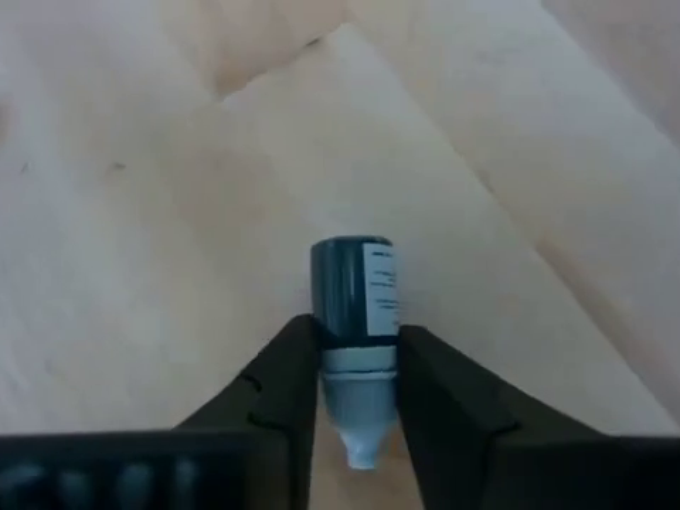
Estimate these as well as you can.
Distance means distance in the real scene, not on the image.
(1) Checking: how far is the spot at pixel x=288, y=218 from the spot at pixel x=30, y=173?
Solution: 6.9 cm
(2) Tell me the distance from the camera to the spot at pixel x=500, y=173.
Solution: 11.6 cm
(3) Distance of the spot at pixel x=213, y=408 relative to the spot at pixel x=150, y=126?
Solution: 8.4 cm
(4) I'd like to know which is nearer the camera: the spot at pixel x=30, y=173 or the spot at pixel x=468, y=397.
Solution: the spot at pixel x=468, y=397
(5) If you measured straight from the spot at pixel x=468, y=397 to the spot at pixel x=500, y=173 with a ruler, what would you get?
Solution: 6.5 cm
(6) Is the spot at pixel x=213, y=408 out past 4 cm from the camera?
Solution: yes
